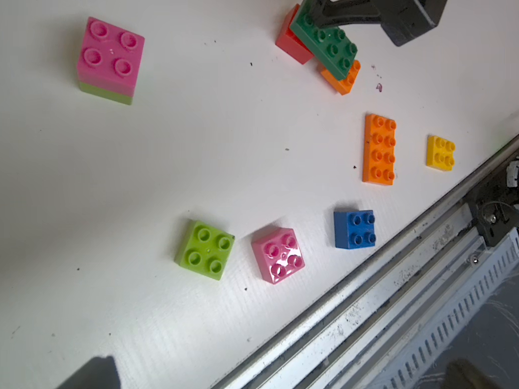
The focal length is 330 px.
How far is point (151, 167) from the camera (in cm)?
23.8
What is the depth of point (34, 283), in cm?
20.3
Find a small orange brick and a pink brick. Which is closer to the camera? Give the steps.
Small orange brick: pixel (379, 127), depth ≈ 32.9 cm
Pink brick: pixel (110, 59), depth ≈ 19.7 cm
Depths: 19.7 < 32.9
Answer: pink brick
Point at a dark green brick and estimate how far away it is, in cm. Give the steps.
Position in the image: (329, 44)
Endpoints: (299, 9), (350, 68)
Apparent span = sqrt((350 - 299)^2 + (68 - 9)^2) = 78 px
Actual span ≈ 6.5 cm
Distance = focal length * actual span / apparent span = 330 * 6.5 / 78 = 27.5 cm
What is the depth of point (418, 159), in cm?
36.3
